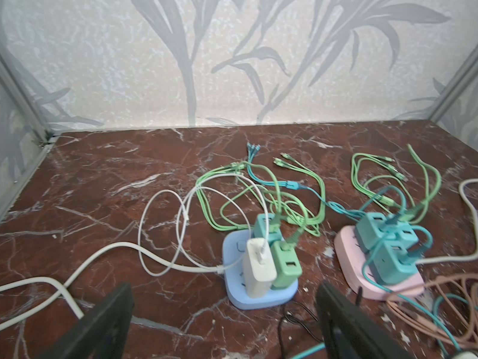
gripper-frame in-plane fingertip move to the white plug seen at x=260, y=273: 1.6 inches to the right, 3.8 inches down.
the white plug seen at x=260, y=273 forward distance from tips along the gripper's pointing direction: 3.5 inches.
